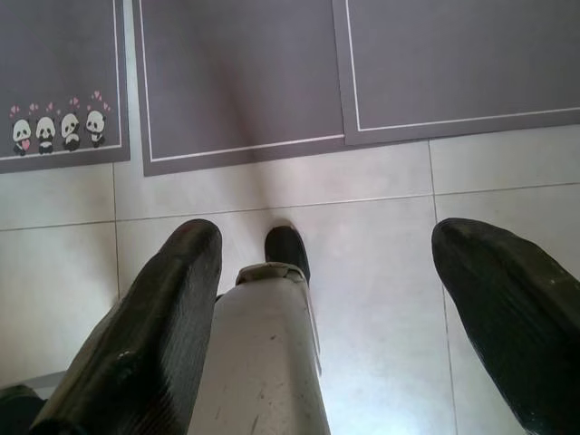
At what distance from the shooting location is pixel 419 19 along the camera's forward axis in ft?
2.009

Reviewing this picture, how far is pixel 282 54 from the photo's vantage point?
25.17 inches

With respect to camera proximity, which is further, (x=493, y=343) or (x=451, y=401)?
(x=451, y=401)

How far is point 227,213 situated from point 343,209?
8.12 inches

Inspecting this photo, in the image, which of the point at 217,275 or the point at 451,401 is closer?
the point at 217,275

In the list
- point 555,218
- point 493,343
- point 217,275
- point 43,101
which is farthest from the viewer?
point 43,101

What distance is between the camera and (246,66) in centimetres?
64.7

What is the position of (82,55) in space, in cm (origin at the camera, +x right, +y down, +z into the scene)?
(-38.6, -29.1, 68.5)

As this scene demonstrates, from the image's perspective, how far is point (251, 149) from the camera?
0.648 metres

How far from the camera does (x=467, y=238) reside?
84 mm

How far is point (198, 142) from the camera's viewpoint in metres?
0.657

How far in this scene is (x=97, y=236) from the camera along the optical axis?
672 mm

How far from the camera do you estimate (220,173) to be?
0.653 meters

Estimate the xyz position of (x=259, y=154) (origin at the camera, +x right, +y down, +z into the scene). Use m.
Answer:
(-0.051, -0.100, 0.646)

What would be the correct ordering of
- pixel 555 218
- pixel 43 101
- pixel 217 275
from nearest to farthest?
pixel 217 275 < pixel 555 218 < pixel 43 101

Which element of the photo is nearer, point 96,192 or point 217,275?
point 217,275

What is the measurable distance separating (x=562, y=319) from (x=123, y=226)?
2.299 ft

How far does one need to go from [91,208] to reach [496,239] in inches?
28.48

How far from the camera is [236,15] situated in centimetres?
65.0

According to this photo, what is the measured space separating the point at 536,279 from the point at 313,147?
58.4 centimetres

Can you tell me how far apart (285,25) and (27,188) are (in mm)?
565

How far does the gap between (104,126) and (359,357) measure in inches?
24.30

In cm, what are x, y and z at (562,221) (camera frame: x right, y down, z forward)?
(44.5, 1.8, 59.0)
